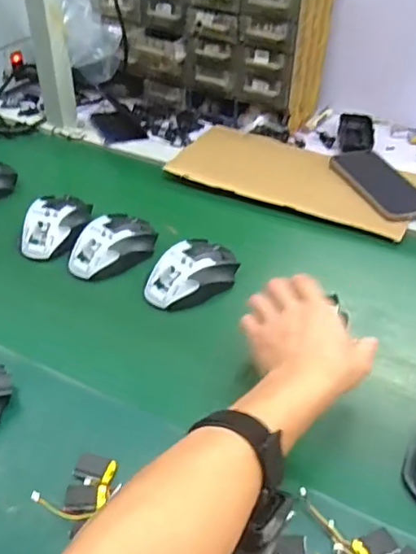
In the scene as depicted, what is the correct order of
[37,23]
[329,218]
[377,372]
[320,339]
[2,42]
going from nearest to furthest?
1. [320,339]
2. [377,372]
3. [329,218]
4. [37,23]
5. [2,42]

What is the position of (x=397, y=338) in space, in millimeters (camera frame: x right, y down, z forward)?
(199, 66, 570)

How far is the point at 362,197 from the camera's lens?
0.749m

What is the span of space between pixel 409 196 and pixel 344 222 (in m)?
0.110

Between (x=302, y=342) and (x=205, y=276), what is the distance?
0.643 ft

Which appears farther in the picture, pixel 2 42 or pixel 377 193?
pixel 2 42

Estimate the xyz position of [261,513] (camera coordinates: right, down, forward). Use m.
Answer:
(0.033, 0.146, 0.323)

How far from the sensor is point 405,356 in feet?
1.810

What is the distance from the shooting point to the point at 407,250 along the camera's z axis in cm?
67.7

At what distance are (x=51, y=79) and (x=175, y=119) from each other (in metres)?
0.205

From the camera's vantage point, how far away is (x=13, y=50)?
977mm

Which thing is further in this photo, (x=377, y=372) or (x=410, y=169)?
(x=410, y=169)

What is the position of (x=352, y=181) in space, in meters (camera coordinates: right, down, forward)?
(0.204, -0.133, 0.778)

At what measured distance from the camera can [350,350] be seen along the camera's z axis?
42.8cm

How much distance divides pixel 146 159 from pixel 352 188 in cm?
30.9

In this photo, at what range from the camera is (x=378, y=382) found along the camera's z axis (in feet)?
1.723

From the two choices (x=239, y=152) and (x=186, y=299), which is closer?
(x=186, y=299)

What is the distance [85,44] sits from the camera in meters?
0.868

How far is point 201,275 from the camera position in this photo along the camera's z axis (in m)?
0.597

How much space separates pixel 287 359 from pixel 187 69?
2.127ft

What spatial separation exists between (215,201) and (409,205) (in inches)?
10.27

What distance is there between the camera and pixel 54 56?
0.836 meters

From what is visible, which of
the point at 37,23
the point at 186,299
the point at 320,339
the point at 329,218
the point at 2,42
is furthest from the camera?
the point at 2,42
